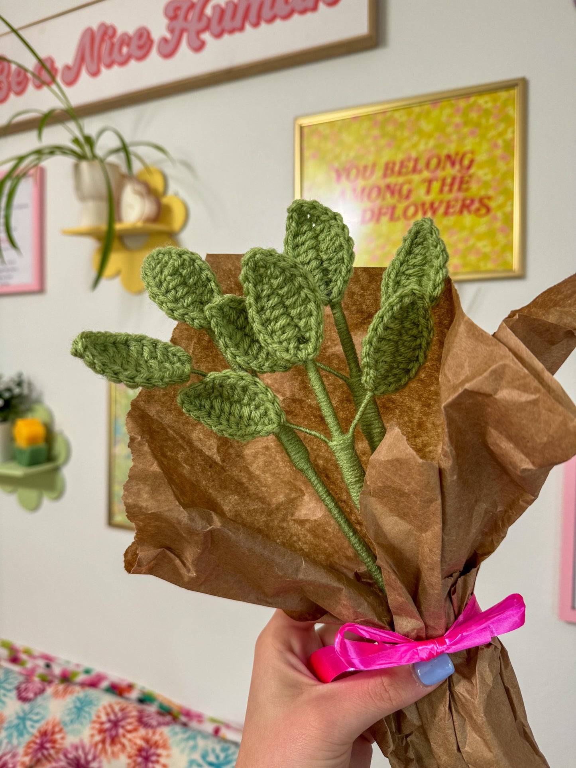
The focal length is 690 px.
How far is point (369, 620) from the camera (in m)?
0.452
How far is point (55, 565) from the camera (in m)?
1.379
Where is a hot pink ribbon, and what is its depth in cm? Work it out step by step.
Location: (416, 650)
Endpoints: (312, 665), (523, 614)
Size in pixels = sqrt((523 - 312)**2 + (665 - 614)**2) = 217 px
Actual size ~ 14.1 cm
Depth = focal length * actual size / size in pixels = 690 * 14.1 / 217 = 44.8 cm
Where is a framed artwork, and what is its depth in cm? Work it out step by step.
Location: (425, 175)
Endpoints: (296, 154), (522, 189)
Size in pixels = sqrt((522 - 296)**2 + (189 - 154)**2) = 229 px
Actual size ~ 30.5 cm
Depth = focal length * actual size / size in pixels = 690 * 30.5 / 229 = 91.9 cm
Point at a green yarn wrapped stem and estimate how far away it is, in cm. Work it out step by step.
Location: (329, 500)
Endpoints: (280, 428), (385, 595)
Size in pixels = sqrt((385 - 280)**2 + (595 - 428)**2) = 197 px
Actual size ~ 12.3 cm
Depth = focal length * actual size / size in pixels = 690 * 12.3 / 197 = 43.1 cm
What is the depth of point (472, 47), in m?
0.886
